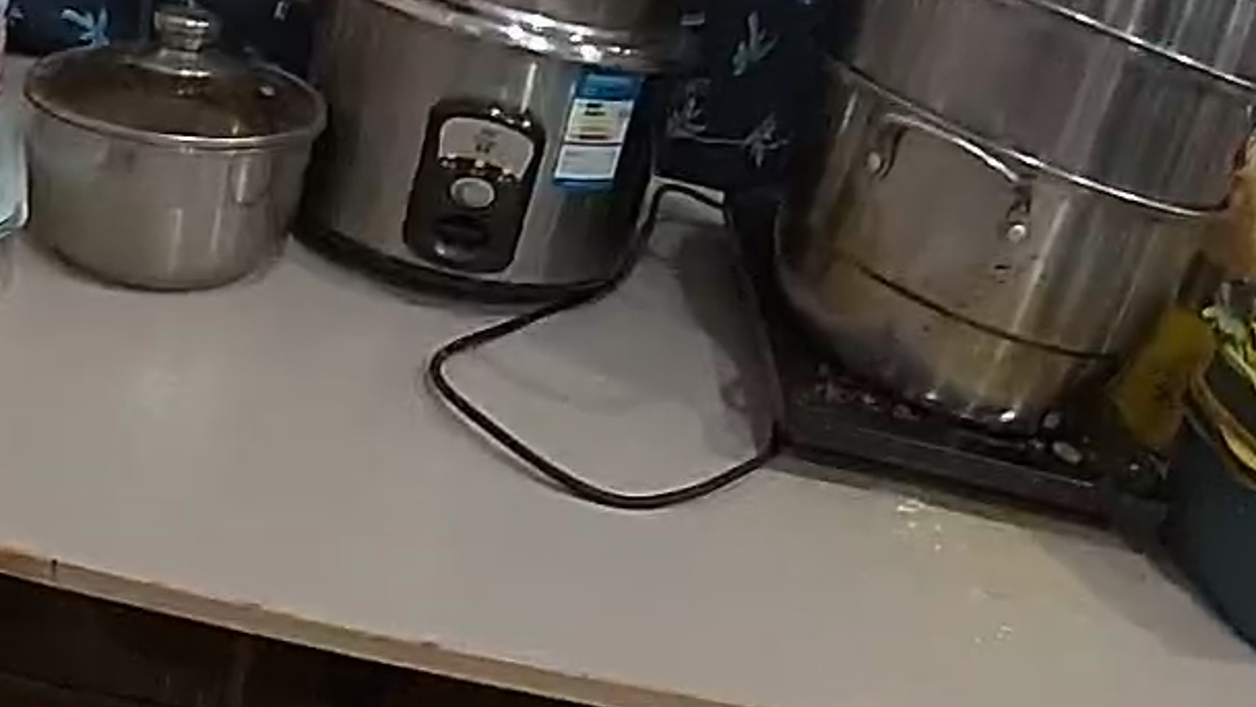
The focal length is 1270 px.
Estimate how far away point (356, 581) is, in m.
0.571
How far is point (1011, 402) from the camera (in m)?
0.724
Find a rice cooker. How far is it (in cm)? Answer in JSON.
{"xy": [503, 17], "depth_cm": 72.3}
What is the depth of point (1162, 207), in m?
0.649
